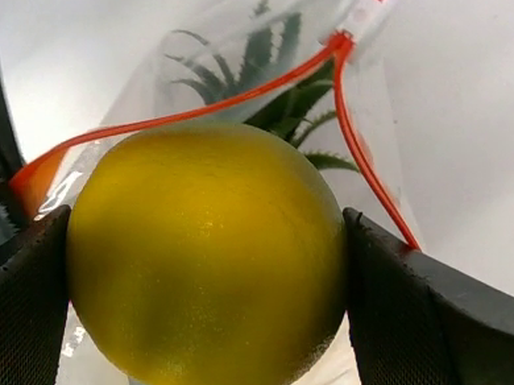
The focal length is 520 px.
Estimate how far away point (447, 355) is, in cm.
10.0
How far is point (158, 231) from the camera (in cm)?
12.5
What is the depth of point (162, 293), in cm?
12.5
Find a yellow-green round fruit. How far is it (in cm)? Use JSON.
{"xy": [207, 252], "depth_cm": 12.2}
